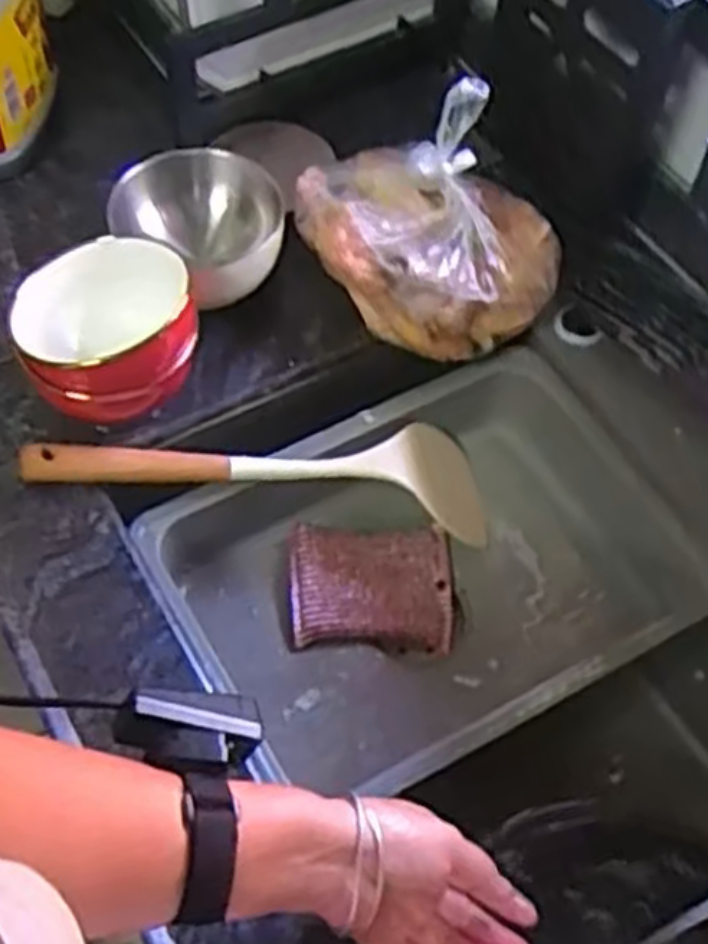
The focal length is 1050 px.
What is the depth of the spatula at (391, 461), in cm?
77.7
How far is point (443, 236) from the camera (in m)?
0.695
